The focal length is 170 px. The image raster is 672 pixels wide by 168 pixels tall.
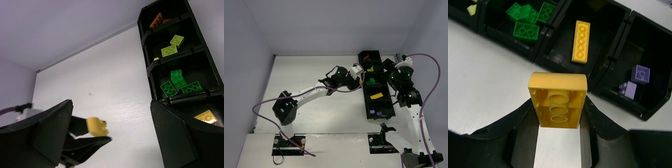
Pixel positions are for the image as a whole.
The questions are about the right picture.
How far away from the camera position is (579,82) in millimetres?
88

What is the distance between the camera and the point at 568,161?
31.5 centimetres

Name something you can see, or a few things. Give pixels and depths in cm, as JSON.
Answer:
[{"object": "yellow brick", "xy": [558, 99], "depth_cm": 10.2}]

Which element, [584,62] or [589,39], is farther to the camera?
[589,39]

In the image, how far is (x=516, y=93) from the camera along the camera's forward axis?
13.15 inches

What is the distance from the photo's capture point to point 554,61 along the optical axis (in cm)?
31.4

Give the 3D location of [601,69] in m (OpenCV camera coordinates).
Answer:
(0.071, -0.025, 0.296)

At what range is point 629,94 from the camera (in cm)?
33.0

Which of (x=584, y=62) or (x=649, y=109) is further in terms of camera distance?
(x=584, y=62)

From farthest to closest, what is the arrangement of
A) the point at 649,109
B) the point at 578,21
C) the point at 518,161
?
the point at 578,21 → the point at 649,109 → the point at 518,161

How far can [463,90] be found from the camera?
1.053 feet

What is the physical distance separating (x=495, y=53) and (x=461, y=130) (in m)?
0.152

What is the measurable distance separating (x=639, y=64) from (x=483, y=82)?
33.4 cm

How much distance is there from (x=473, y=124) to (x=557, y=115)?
0.245 m

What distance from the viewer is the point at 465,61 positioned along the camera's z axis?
0.335 meters

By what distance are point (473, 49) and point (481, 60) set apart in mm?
29

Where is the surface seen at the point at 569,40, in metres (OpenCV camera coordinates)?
(0.021, -0.094, 0.376)

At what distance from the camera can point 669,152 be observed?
1.24 inches
